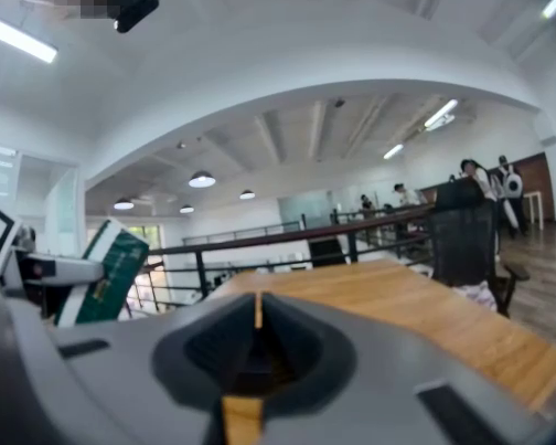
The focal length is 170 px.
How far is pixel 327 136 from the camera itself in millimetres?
4893

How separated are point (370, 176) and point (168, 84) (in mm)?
6432

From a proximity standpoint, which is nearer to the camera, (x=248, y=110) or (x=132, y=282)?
(x=132, y=282)

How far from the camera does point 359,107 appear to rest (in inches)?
137.65

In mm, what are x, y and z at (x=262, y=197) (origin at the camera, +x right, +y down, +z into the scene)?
(-611, -986, 6342)

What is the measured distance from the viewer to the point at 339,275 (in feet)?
2.760

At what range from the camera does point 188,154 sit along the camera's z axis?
14.457 ft

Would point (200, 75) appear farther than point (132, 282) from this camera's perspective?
Yes

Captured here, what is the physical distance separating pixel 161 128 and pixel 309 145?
5.152 meters

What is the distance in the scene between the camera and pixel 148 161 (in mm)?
4117

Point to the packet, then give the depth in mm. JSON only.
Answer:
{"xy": [123, 268], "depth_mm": 157}

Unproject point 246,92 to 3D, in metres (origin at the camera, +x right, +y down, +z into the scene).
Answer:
(-0.257, -1.163, 1.218)

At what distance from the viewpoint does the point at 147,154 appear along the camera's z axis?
60.83 inches

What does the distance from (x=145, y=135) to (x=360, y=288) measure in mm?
2345

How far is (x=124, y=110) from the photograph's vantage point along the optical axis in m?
1.465

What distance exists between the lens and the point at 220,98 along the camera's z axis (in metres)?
1.252

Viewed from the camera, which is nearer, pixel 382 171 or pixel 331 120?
pixel 331 120

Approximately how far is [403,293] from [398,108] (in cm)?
505.9
